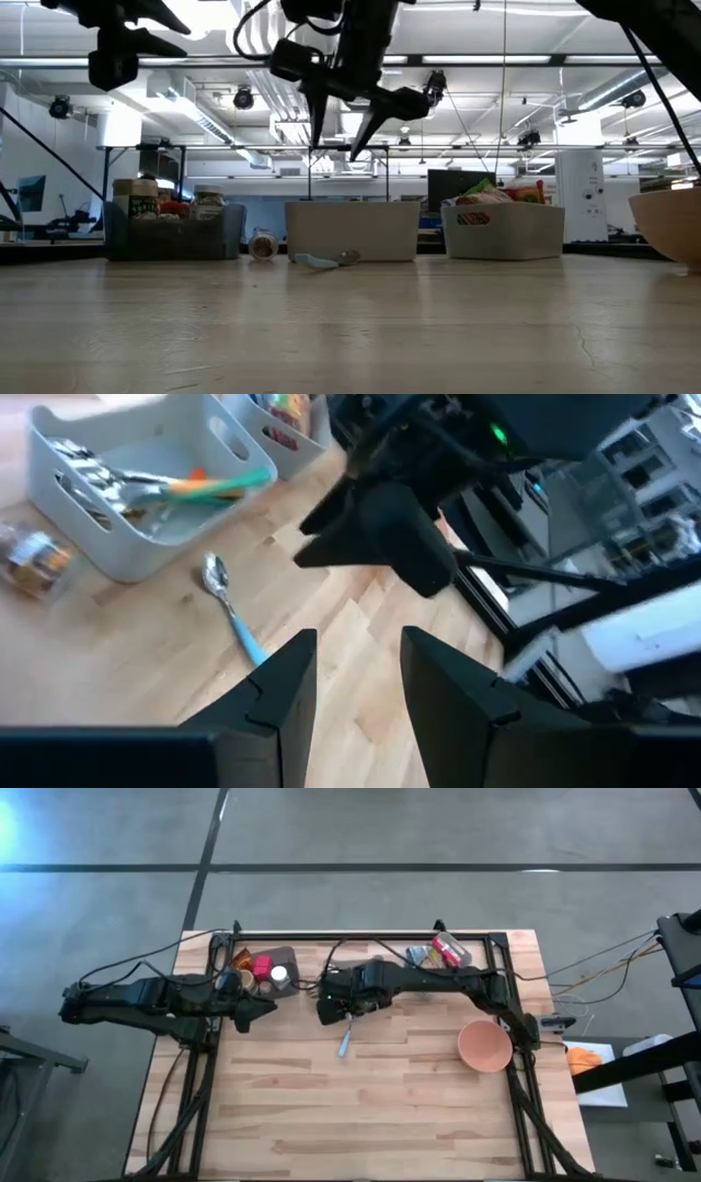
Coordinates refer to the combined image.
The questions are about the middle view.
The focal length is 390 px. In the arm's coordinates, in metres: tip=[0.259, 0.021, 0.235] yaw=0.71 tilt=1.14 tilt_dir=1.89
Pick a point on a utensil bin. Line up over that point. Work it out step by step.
Utensil bin: at (196, 408)
Spot straight below the gripper: (108, 777)
Error right in the image ≈ -0.035 m (as if seen from straight overhead; perspective puts the point's pixel right of the landing spot)
Error up in the image ≈ 0.363 m
Image right, in the arm's axes = (cos(yaw), sin(yaw)) = (cos(0.71), sin(0.71)) = (0.758, 0.652)
Image up, in the arm's axes = (-sin(yaw), cos(yaw)) = (-0.652, 0.758)
Move = error right × image right + error up × image up = -0.035 × (0.758, 0.652) + 0.363 × (-0.652, 0.758) = (-0.263, 0.252) m
New position = tip + move = (0.259, 0.021) + (-0.263, 0.252) = (-0.004, 0.273) m
Length of the move = √((-0.263)² + 0.252²) = 0.364 m
Lined up before moving (within 0.02 m)? 0.364 ≥ 0.02, so no
